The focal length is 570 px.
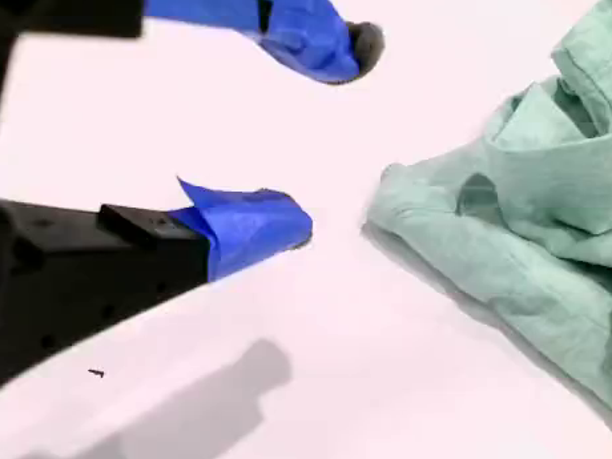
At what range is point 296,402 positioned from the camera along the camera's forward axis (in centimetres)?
13.5

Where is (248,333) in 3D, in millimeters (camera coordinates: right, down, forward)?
(-15, 31, 154)

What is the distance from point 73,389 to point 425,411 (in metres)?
0.085

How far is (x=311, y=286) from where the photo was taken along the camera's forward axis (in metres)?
0.165

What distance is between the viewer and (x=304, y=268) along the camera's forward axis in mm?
172

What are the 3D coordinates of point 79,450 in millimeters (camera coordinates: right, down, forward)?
(-49, 53, 132)

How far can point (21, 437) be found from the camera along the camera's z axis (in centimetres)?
13.7

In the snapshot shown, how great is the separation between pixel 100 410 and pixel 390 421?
2.67 inches

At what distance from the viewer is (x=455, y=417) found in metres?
0.127

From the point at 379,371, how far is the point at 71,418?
0.238 ft

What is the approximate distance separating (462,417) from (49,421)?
0.310 feet

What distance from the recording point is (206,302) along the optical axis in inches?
6.49

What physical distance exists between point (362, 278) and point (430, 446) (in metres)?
0.057

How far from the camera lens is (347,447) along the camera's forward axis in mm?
124

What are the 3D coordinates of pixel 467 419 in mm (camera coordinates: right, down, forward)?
(37, 47, 126)

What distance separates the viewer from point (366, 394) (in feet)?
0.440

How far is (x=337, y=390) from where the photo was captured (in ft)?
0.447

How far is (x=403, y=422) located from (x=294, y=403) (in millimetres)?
26
